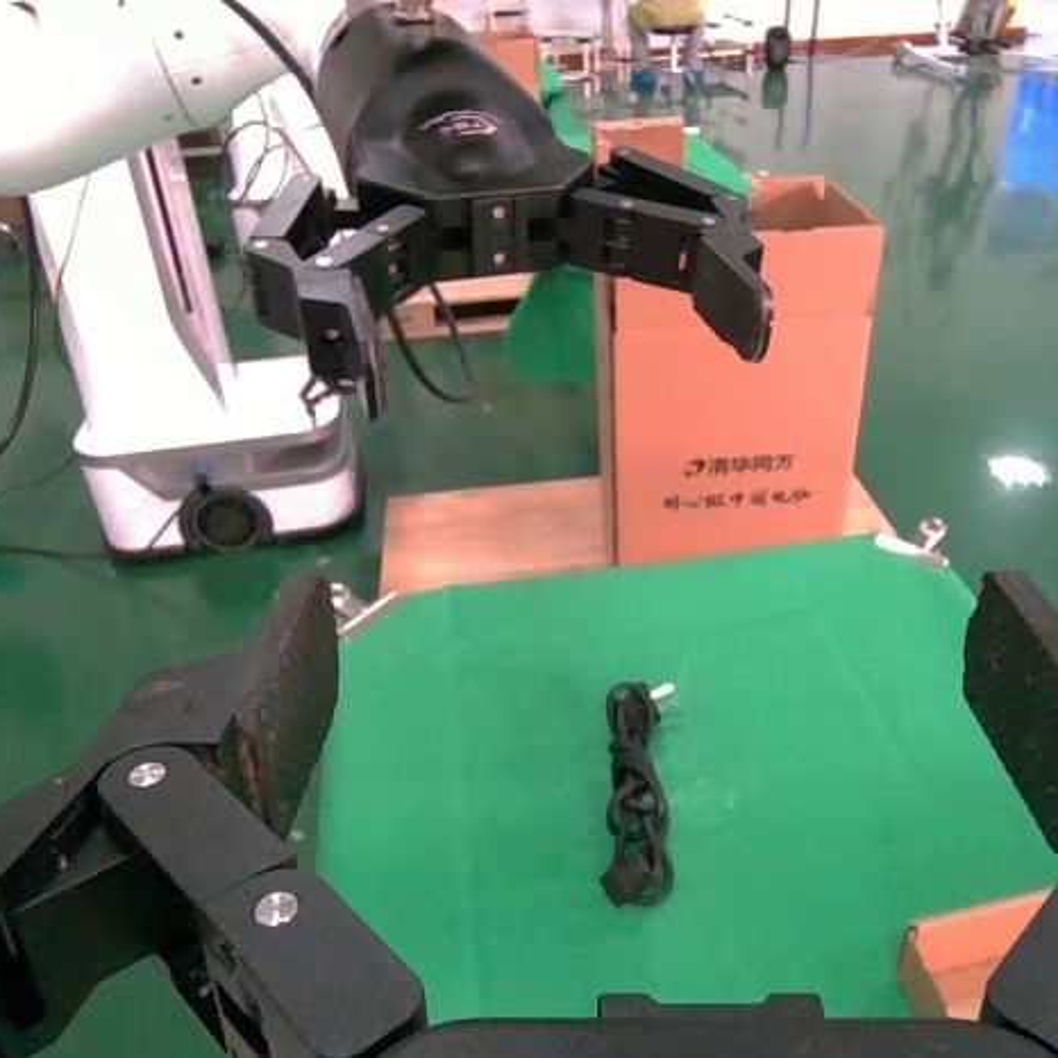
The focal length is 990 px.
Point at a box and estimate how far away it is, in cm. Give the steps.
Position in the image: (725, 430)
Edges: (602, 375), (865, 364)
Apparent span = sqrt((865 - 602)^2 + (375 - 364)^2) = 263 px
Real span ≈ 42.0 cm
Distance = focal length * real span / apparent span = 990 * 42.0 / 263 = 158.1 cm
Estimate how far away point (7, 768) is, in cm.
176.9
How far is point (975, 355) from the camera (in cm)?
283.9
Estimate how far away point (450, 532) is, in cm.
224.5
